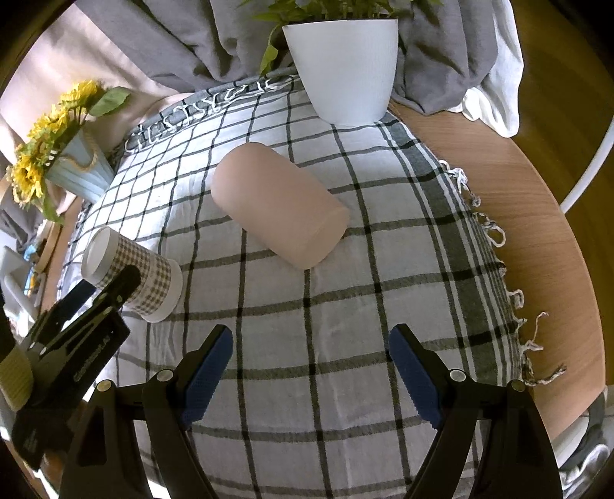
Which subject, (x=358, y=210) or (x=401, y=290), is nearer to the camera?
(x=401, y=290)

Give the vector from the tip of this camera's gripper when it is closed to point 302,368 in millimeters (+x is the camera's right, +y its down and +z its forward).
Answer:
(-7, 41, 34)

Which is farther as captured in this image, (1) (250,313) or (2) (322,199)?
(1) (250,313)

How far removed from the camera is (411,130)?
9.59 inches

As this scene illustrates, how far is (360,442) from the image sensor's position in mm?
131

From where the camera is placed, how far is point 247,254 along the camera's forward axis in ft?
0.70

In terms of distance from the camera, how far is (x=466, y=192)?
0.662 ft

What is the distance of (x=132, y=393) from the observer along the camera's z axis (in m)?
0.06

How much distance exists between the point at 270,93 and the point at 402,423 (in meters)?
0.50

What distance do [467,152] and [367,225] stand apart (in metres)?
0.19

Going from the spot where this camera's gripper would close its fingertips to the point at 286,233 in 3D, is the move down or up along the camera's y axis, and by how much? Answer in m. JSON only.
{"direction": "up", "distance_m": 0.057}

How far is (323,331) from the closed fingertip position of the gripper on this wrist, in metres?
0.05

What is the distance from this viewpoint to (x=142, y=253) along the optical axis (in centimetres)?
17.3

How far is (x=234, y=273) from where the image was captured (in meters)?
0.21

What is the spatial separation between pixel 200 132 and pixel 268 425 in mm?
444

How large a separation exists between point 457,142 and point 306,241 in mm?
264

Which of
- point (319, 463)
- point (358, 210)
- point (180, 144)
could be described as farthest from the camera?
point (180, 144)

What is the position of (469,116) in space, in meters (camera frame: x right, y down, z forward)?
(0.256, -0.237, 0.261)

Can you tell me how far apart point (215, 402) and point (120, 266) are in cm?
13.5

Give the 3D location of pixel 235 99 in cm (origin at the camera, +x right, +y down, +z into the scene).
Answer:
(-14.2, -31.2, 35.4)

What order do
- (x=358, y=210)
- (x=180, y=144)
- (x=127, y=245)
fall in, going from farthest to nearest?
(x=180, y=144) > (x=358, y=210) > (x=127, y=245)

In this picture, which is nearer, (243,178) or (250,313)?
(243,178)

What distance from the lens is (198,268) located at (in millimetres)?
218

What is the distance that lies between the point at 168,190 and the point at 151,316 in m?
0.19

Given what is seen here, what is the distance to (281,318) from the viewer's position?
0.18 metres

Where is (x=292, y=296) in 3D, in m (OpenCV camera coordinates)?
(-0.014, 0.026, 0.189)

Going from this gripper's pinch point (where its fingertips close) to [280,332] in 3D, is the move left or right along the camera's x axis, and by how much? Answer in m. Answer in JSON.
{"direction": "left", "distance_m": 0.024}
